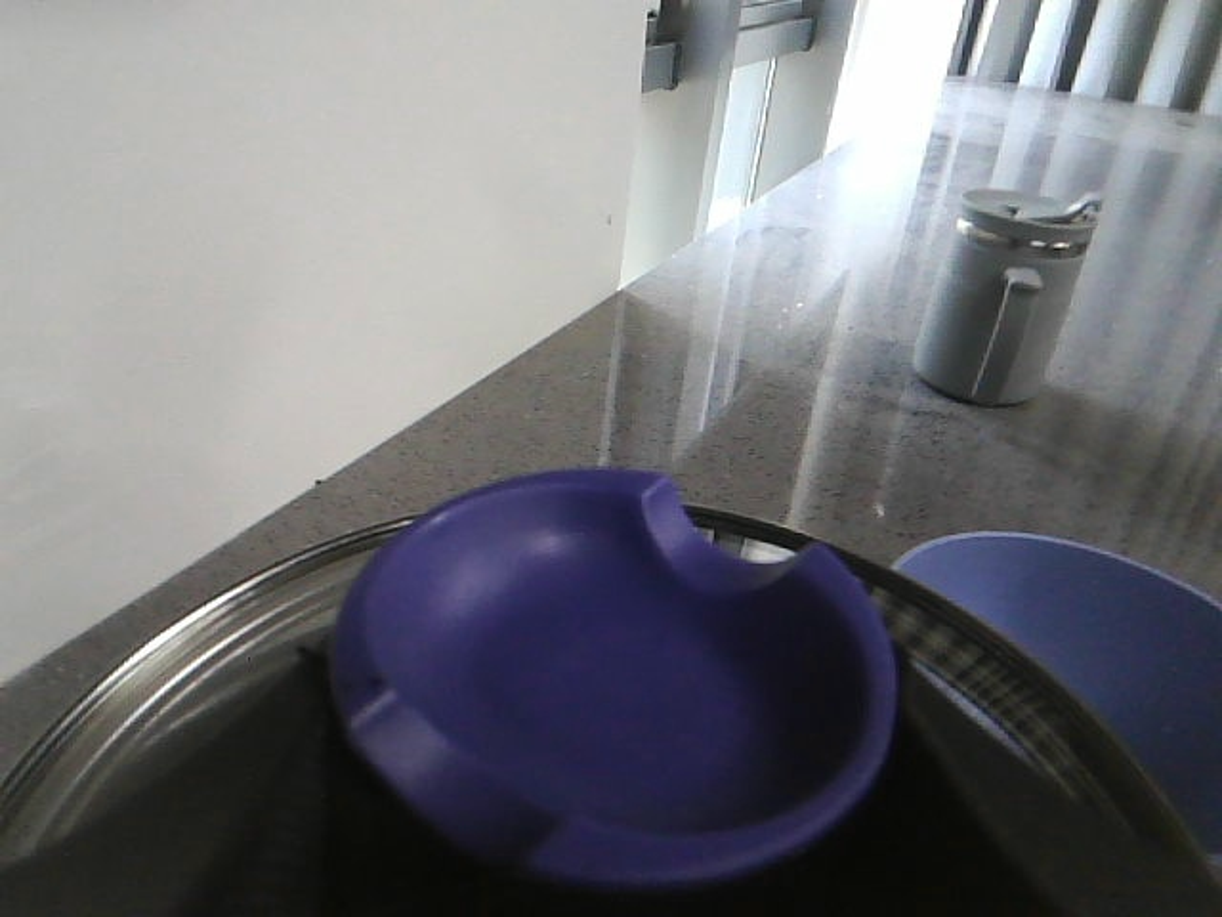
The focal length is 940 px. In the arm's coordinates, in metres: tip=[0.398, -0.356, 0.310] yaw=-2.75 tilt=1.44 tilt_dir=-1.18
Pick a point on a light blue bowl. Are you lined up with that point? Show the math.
Light blue bowl: at (1127, 635)
Going straight down, the gripper lands at: (608, 688)
Error right in the picture ≈ 0.219 m
Error up in the picture ≈ 0.204 m
Picture right, in the arm's axes = (cos(yaw), sin(yaw)) = (cos(-2.75), sin(-2.75)) = (-0.924, -0.382)
Picture up, in the arm's axes = (-sin(yaw), cos(yaw)) = (0.382, -0.924)
Move = error right × picture right + error up × picture up = 0.219 × (-0.924, -0.382) + 0.204 × (0.382, -0.924) = (-0.124, -0.272) m
Target = tip + move = (0.398, -0.356) + (-0.124, -0.272) = (0.274, -0.628) m
Length of the move = √((-0.124)² + (-0.272)²) = 0.299 m
Lined up (within 0.02 m)? 0.299 ≥ 0.02, so no
